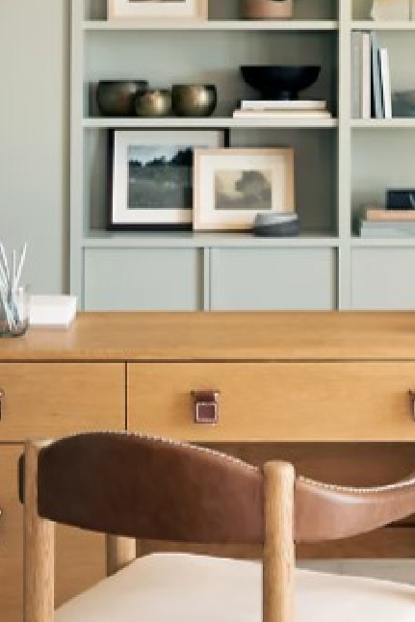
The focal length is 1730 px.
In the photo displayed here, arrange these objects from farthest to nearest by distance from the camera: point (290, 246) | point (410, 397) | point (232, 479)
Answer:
1. point (290, 246)
2. point (410, 397)
3. point (232, 479)

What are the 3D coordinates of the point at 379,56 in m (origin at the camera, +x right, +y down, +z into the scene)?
(0.56, -0.83, 5.63)

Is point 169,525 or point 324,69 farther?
point 324,69

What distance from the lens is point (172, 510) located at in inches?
87.8

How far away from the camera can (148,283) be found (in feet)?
18.6

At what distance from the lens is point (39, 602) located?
243cm

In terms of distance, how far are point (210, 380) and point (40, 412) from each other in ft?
1.03

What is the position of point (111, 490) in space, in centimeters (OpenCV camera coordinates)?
(-13, 24, 228)

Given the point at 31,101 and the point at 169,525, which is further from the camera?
the point at 31,101

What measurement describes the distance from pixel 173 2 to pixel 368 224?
3.28ft

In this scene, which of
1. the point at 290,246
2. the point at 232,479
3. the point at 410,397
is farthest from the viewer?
the point at 290,246

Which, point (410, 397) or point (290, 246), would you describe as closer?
point (410, 397)

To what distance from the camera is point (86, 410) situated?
3160 mm

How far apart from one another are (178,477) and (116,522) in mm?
126

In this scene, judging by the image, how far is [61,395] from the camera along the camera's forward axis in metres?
3.17

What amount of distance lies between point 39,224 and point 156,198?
0.42 meters

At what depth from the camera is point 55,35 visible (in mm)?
5690

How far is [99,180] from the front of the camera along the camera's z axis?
5.96 meters

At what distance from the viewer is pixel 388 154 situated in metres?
5.97

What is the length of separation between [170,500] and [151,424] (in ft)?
3.10

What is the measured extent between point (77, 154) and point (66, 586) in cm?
264

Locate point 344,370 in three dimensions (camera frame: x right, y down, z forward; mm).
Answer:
(249, 108, 3149)

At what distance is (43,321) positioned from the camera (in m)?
3.46
